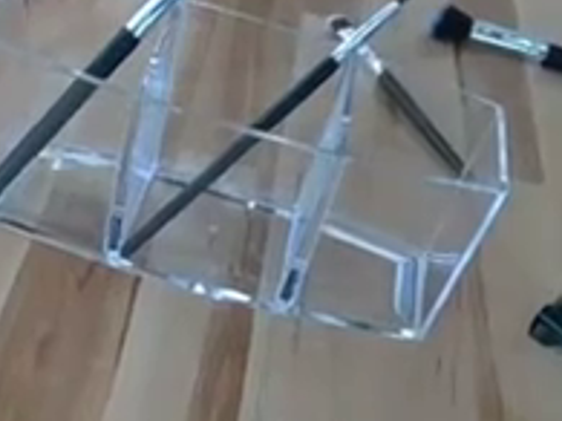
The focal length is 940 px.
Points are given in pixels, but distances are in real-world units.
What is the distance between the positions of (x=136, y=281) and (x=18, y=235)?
48 mm

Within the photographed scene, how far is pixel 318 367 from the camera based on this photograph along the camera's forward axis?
340 mm

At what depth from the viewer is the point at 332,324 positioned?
14.12 inches

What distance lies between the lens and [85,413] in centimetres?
30.0

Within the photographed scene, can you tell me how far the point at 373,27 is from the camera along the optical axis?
0.36 meters

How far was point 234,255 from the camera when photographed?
0.37 metres

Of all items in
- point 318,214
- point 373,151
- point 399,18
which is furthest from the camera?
point 399,18

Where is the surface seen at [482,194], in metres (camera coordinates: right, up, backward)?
(0.095, 0.006, -0.446)

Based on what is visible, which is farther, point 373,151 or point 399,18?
point 399,18

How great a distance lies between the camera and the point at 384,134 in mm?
465

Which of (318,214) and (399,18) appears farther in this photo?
(399,18)

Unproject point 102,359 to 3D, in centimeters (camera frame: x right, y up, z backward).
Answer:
(-6.2, -5.2, -31.9)

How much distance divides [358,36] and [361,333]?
0.11 meters

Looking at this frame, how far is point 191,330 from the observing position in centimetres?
34.0

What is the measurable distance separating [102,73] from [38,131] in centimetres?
3.2

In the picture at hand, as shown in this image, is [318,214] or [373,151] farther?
[373,151]

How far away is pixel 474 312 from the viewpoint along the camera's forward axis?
38.5 cm

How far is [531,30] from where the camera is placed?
0.59 m

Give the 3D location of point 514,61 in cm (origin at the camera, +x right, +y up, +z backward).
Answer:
(13.4, 8.4, -55.4)

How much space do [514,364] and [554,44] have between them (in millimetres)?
259

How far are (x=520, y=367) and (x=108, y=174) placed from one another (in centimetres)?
18.5

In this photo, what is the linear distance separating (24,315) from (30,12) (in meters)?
0.20

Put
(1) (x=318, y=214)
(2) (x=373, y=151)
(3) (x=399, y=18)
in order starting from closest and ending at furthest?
(1) (x=318, y=214) → (2) (x=373, y=151) → (3) (x=399, y=18)
